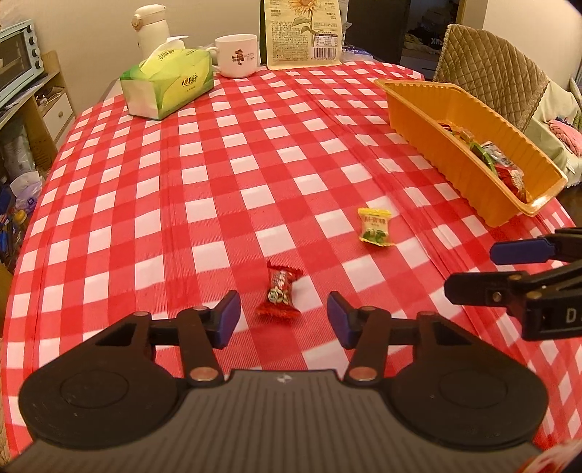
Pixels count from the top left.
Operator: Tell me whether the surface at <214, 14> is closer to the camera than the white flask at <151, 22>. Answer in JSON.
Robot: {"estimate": false}
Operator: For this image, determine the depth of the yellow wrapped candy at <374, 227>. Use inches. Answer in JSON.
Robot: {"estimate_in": 9.0}
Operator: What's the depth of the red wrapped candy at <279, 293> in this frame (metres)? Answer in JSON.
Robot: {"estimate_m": 0.182}
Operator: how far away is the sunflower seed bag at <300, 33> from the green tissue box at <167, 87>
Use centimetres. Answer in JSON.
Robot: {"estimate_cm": 33.9}
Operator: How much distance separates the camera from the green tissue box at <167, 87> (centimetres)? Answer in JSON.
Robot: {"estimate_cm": 34.7}
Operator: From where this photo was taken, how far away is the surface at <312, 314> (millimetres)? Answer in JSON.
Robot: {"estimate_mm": 190}
